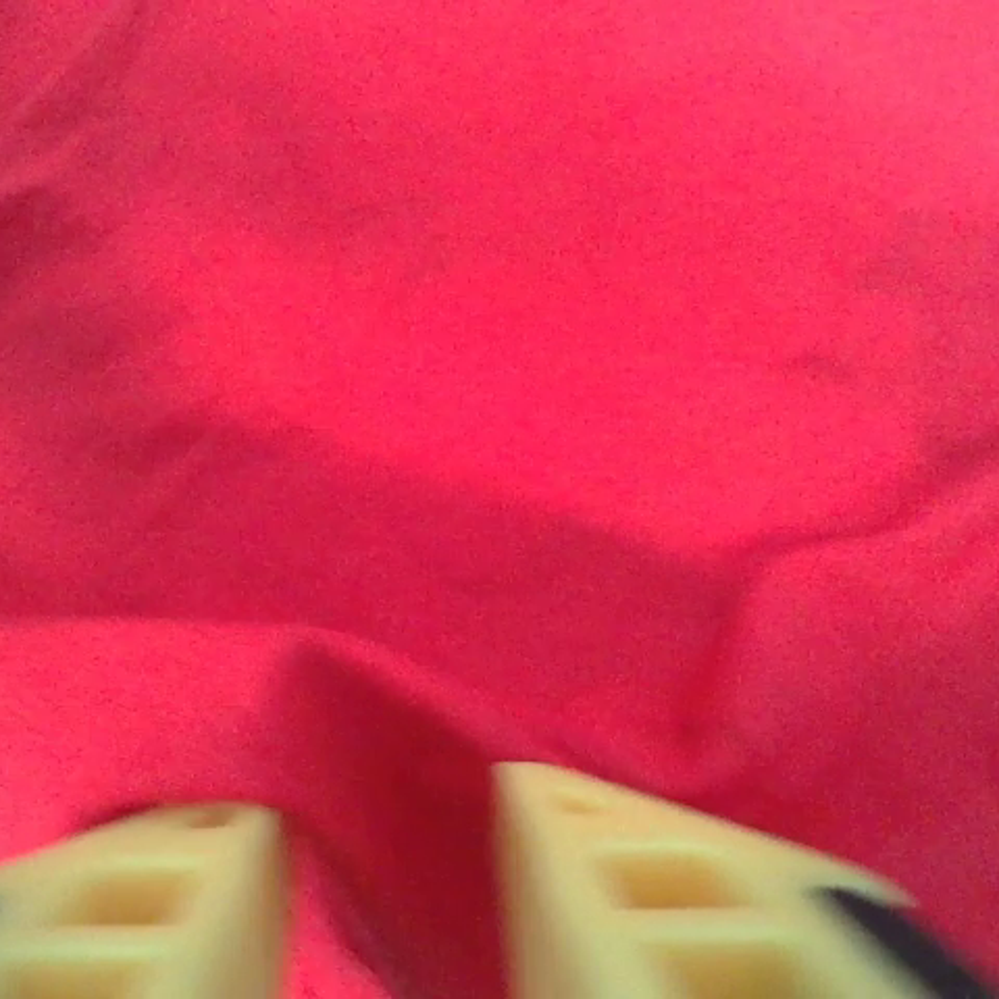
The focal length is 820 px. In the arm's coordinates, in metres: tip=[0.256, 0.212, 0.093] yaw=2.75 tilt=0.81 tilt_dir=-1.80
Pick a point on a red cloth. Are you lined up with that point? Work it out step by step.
Red cloth: at (356, 404)
Going straight down, the gripper lands at: (460, 803)
Gap right in the image ≈ -0.019 m
Gap up in the image ≈ 0.088 m
Image right, in the arm's axes = (cos(yaw), sin(yaw)) = (cos(2.75), sin(2.75)) = (-0.924, 0.382)
Image up, in the arm's axes = (-sin(yaw), cos(yaw)) = (-0.382, -0.924)
Move = gap right × image right + gap up × image up = -0.019 × (-0.924, 0.382) + 0.088 × (-0.382, -0.924) = (-0.016, -0.089) m
Target = tip + move = (0.256, 0.212) + (-0.016, -0.089) = (0.240, 0.123) m
Distance to move = √((-0.016)² + (-0.089)²) = 0.090 m
Lined up (within 0.02 m)? 0.090 ≥ 0.02, so no
